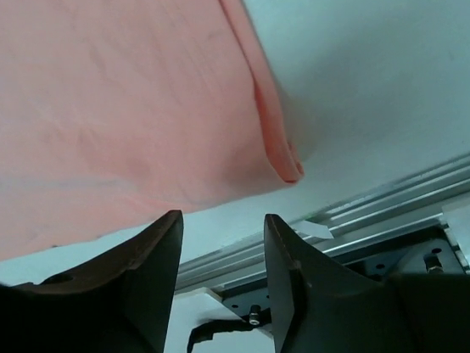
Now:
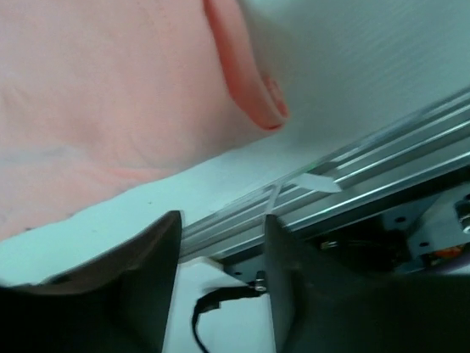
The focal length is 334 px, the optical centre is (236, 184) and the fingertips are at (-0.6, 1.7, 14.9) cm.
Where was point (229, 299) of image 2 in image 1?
[222, 331]
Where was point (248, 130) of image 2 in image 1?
[272, 181]
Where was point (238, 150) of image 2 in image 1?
[257, 197]
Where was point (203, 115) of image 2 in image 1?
[239, 165]
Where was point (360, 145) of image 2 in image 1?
[350, 202]
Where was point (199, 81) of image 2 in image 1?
[241, 140]
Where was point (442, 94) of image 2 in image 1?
[414, 169]
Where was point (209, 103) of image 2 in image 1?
[246, 157]
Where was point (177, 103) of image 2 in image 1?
[220, 154]
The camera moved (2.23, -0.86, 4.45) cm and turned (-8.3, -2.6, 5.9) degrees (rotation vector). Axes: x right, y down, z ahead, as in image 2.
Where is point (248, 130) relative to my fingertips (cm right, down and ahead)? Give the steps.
Same point in image 1: (272, 181)
Lens distortion: small
With the camera's turn undone = (272, 181) rotated by (8.3, 2.6, -5.9) degrees = (285, 128)
Disparity in x = 285 - 248 = 37 px
Pixels from centre = 285 - 236 = 49 px
Depth = (focal length * move right - pixels from centre * move ahead) / disparity = (334 * 2.23 - 49 * 4.45) / 37 = (744.82 - 218.05) / 37 = 526.77 / 37 = 14.2 cm
Right of the camera = (x - centre x) * depth / focal length = (248 - 236) * 14.2 / 334 = 0.5 cm
Down from the camera = (y - centre y) * depth / focal length = (130 - 184) * 14.2 / 334 = -2.3 cm
Offset = (right, down, depth) - fingertips = (0.5, -2.3, 14.2) - (-0.6, 1.7, 14.9) = (1.1, -4.0, -0.7) cm
Would closing now pinch that exact spot? no
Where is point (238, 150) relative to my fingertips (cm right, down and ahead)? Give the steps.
Same point in image 1: (257, 197)
Lens distortion: small
With the camera's turn undone = (257, 197) rotated by (8.3, 2.6, -5.9) degrees = (271, 145)
Disparity in x = 271 - 238 = 33 px
Pixels from centre = 271 - 236 = 35 px
Depth = (focal length * move right - pixels from centre * move ahead) / disparity = (334 * 2.23 - 35 * 4.45) / 33 = (744.82 - 155.75) / 33 = 589.07 / 33 = 17.9 cm
Right of the camera = (x - centre x) * depth / focal length = (238 - 236) * 17.9 / 334 = 0.1 cm
Down from the camera = (y - centre y) * depth / focal length = (150 - 184) * 17.9 / 334 = -1.8 cm
Offset = (right, down, depth) - fingertips = (0.1, -1.8, 17.9) - (-0.6, 1.7, 14.9) = (0.7, -3.5, 3.0) cm
Would closing now pinch that exact spot? no
